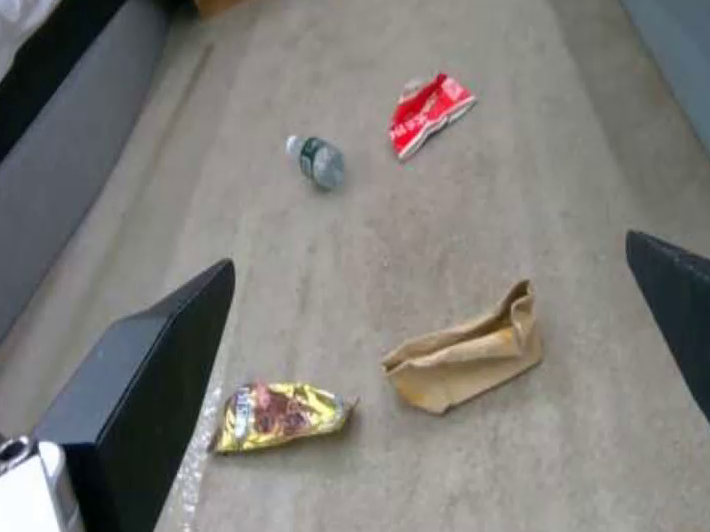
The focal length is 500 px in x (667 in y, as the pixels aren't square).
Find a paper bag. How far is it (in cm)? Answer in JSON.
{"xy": [466, 349], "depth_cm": 54.9}
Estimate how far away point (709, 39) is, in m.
0.561
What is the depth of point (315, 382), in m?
0.651
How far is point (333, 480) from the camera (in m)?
0.561
